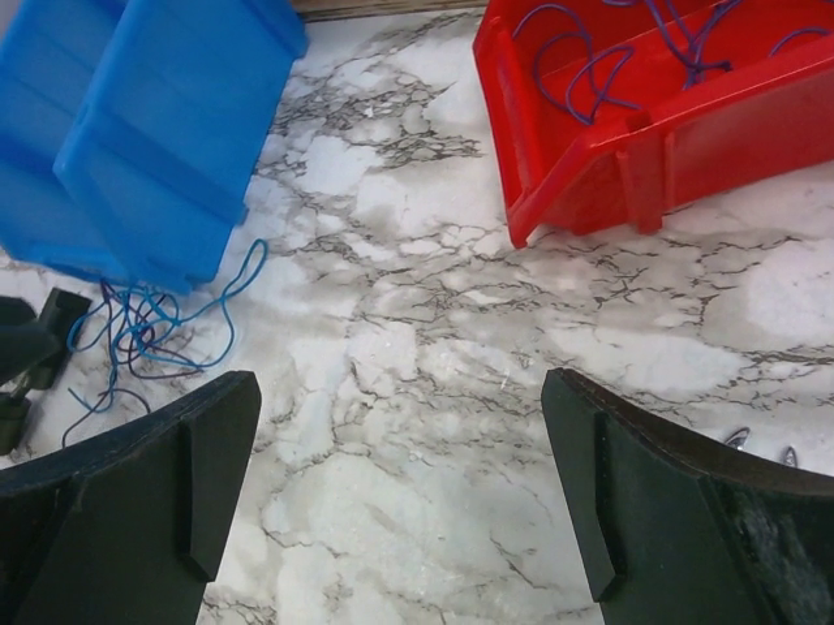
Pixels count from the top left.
The side-to-side move that centers the gripper on the red plastic bin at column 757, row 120 is 11.7 centimetres right.
The fingertips would draw even with the red plastic bin after a forward move of 7.3 centimetres.
